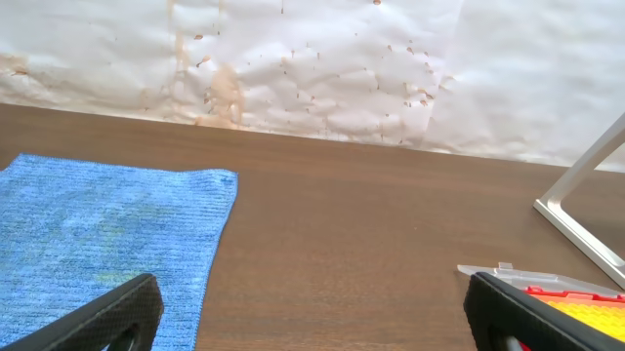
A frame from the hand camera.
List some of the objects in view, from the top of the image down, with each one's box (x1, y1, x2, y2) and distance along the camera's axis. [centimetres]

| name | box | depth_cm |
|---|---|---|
| white metal stand | [534, 113, 625, 289] | 47.9 |
| blue cloth | [0, 155, 237, 350] | 32.7 |

